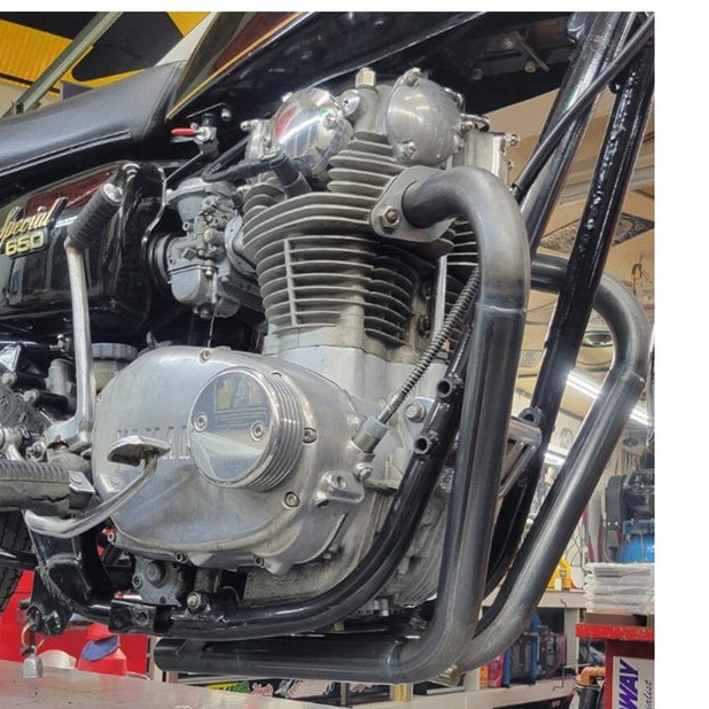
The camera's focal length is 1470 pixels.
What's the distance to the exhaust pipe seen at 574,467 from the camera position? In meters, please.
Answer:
1.525 m.
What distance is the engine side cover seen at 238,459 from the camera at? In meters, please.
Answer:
1.377 m.
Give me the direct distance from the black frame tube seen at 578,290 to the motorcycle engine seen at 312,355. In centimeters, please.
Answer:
27.8 cm.
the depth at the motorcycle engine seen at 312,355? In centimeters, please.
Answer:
147.8 cm.
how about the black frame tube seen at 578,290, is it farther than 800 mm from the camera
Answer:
Yes.
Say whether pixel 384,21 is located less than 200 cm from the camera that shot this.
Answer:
Yes.
